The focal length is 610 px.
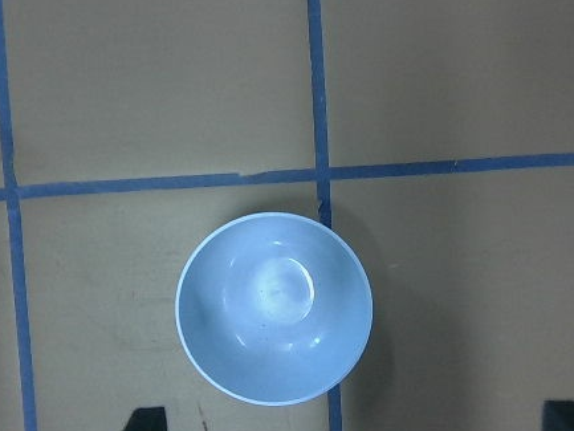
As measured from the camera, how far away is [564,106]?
1.490ft

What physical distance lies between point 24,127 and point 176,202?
129mm

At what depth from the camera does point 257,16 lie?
0.457m

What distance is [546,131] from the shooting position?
0.457m

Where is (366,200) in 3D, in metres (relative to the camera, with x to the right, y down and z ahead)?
(0.061, -0.011, 0.469)

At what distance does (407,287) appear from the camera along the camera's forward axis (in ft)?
1.558

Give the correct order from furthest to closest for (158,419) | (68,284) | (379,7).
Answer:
(68,284)
(379,7)
(158,419)

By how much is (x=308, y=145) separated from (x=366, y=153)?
1.76 inches

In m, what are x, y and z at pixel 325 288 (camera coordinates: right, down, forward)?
(0.030, 0.056, 0.473)

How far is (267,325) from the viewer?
48.1 cm

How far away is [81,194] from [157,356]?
0.456 ft

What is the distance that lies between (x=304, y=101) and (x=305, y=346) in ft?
0.617

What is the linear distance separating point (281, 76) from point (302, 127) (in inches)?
1.65

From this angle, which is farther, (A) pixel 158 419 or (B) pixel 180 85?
(B) pixel 180 85

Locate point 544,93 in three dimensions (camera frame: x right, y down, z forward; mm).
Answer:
(193, -91, 454)

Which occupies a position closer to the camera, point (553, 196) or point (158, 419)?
point (158, 419)

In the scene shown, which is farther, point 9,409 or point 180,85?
point 9,409

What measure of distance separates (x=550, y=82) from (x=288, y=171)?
0.208 metres

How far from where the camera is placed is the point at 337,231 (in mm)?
474

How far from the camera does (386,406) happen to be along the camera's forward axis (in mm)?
485

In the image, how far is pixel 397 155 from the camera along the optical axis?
46.4cm

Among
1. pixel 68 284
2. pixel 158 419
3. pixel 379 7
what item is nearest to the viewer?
pixel 158 419

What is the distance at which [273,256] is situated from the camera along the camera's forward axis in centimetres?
47.4
